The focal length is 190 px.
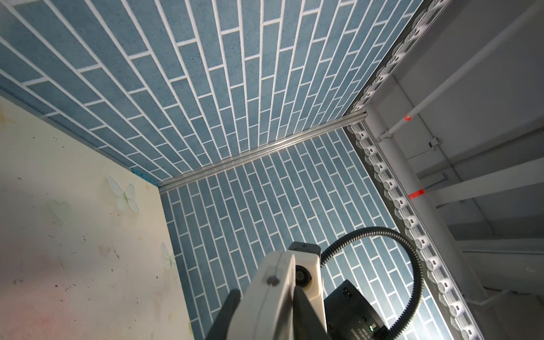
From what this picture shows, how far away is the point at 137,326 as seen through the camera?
0.38m

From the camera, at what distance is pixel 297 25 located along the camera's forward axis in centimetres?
38.3

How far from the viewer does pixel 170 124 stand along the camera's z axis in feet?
1.62

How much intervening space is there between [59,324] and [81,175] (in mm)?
240

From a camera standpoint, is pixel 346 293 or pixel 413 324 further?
pixel 413 324

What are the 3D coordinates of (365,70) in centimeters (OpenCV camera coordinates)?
(32.2, -34.3, 60.4)

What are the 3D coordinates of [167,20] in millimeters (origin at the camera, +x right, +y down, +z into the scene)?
(-150, -240, 295)

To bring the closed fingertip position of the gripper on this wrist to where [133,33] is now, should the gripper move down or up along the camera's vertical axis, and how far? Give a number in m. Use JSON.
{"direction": "up", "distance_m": 0.271}

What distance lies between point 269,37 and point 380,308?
0.86 meters

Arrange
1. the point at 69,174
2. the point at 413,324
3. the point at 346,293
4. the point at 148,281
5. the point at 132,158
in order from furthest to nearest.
1. the point at 413,324
2. the point at 132,158
3. the point at 148,281
4. the point at 69,174
5. the point at 346,293

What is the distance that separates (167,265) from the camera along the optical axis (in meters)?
0.58

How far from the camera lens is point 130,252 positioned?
43.6cm

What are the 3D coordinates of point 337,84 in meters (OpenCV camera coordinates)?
(0.237, -0.306, 0.618)

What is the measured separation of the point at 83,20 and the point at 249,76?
11.34 inches

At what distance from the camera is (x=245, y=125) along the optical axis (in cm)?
62.6

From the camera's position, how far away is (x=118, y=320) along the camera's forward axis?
339 millimetres

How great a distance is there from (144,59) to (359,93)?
70.4cm

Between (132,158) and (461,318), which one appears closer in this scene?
(132,158)

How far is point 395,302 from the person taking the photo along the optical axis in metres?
0.69

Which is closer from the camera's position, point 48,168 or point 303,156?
point 48,168

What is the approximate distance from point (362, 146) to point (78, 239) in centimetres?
94.9

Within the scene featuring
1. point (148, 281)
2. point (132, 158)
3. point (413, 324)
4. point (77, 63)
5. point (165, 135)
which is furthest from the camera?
point (413, 324)

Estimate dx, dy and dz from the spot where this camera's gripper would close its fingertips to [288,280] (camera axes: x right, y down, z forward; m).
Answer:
(0.011, -0.011, -0.008)

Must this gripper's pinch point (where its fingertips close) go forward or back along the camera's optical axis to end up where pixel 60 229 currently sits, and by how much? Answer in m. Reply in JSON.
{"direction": "forward", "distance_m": 0.198}

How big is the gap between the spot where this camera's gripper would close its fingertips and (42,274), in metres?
0.33

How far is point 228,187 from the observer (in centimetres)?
78.5

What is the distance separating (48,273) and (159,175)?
0.47 m
